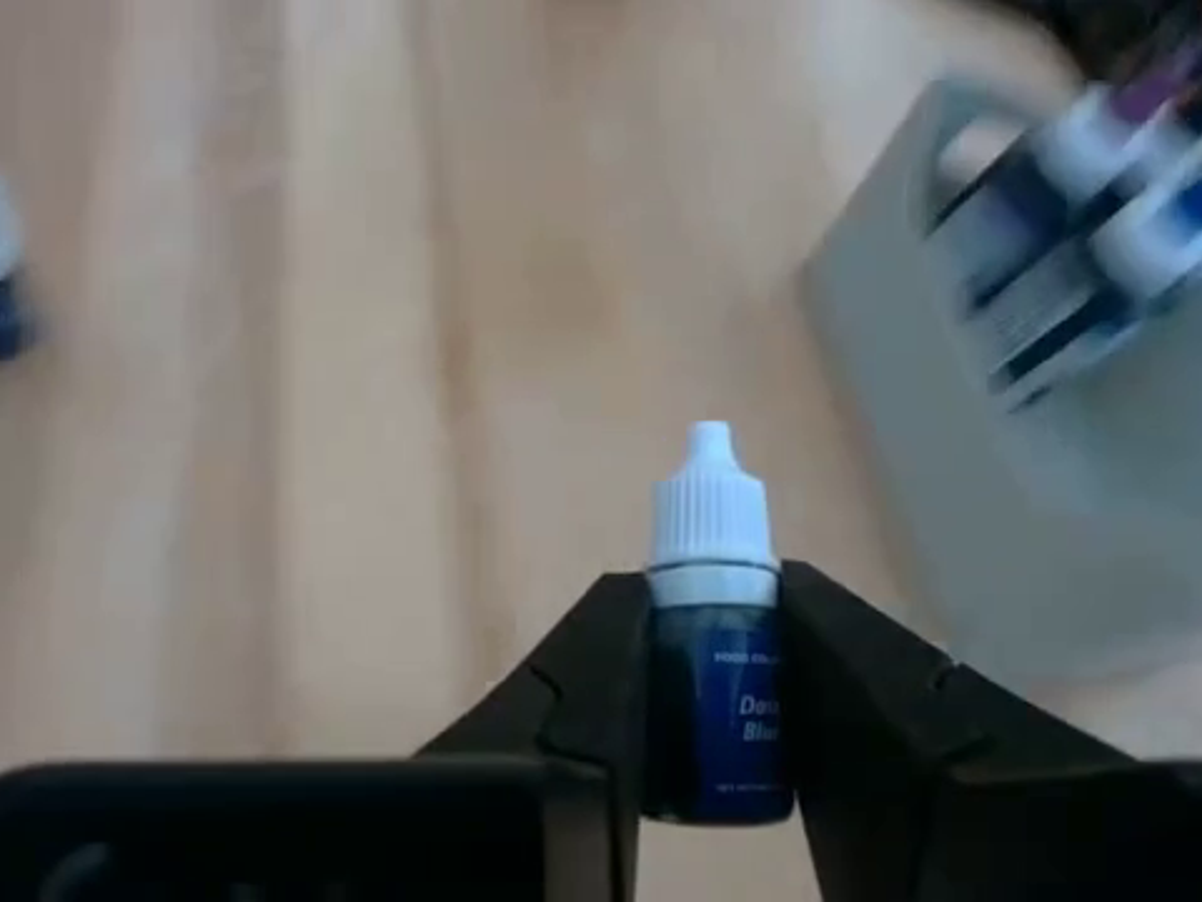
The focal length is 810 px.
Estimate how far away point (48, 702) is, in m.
0.146
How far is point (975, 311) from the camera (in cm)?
28.7
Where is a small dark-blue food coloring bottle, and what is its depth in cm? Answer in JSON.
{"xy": [717, 762], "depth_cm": 8.3}
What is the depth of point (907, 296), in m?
0.264
